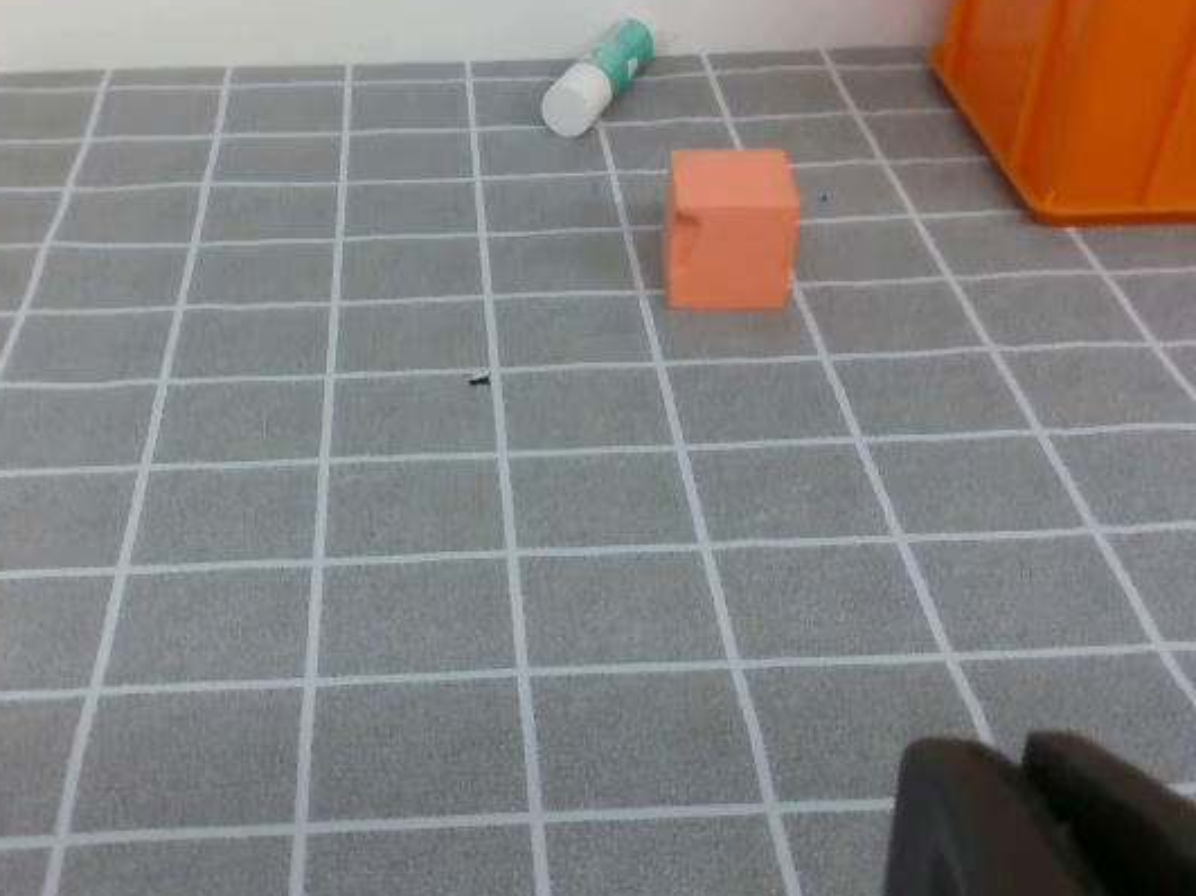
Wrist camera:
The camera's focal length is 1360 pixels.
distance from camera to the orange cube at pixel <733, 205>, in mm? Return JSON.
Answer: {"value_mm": 370}
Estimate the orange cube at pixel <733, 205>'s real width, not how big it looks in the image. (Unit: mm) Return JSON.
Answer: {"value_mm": 35}
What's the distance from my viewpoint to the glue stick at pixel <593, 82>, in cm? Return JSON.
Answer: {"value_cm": 47.7}
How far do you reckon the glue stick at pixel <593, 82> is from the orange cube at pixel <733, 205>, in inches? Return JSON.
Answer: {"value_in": 5.1}
